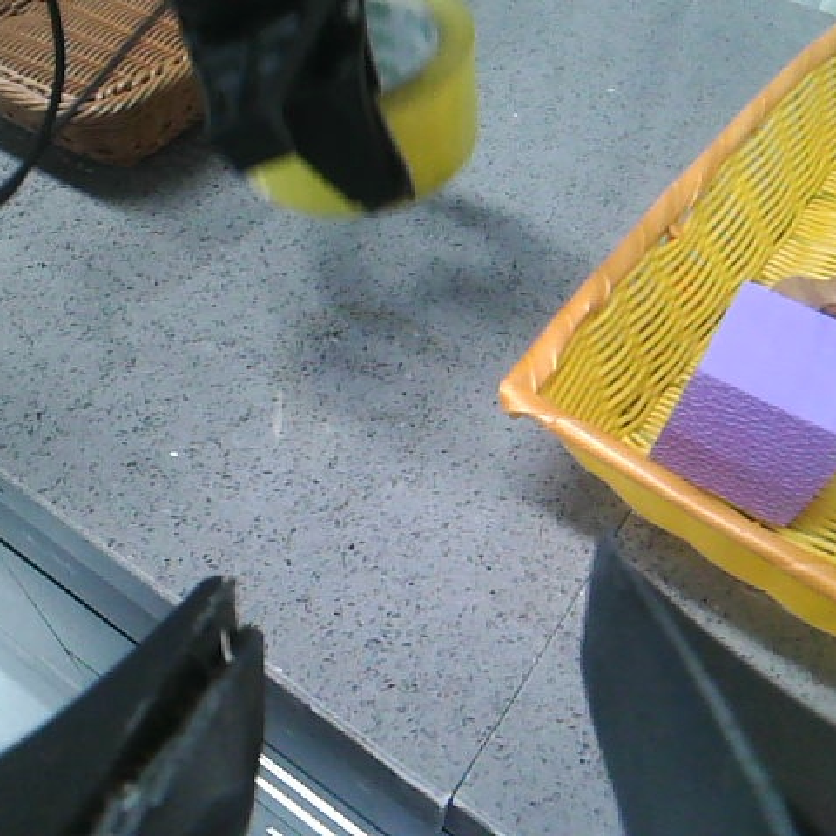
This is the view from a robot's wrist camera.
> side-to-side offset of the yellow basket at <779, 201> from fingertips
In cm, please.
19.5 centimeters right
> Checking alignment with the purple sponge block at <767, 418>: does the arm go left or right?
right
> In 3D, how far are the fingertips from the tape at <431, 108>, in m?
about 0.261 meters
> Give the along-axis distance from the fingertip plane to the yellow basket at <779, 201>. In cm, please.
about 36.9 centimeters
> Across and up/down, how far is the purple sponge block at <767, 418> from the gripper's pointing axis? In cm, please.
12.8 centimeters right, 4.6 centimeters down
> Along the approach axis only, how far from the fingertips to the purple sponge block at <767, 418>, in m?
about 0.192 meters
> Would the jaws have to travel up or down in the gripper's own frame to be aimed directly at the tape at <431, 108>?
up
